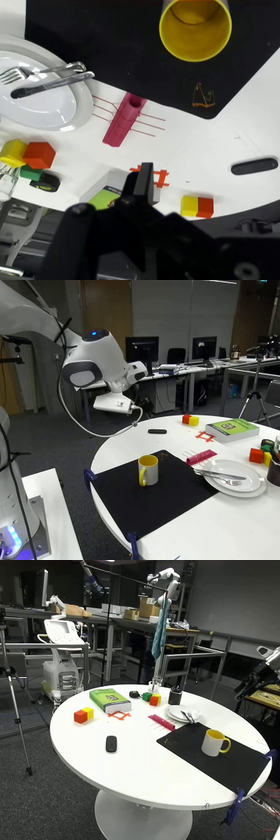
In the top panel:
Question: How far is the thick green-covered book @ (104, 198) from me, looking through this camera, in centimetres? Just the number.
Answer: 81.5

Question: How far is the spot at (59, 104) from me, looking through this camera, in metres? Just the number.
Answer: 0.567

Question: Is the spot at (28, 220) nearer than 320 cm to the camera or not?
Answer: Yes

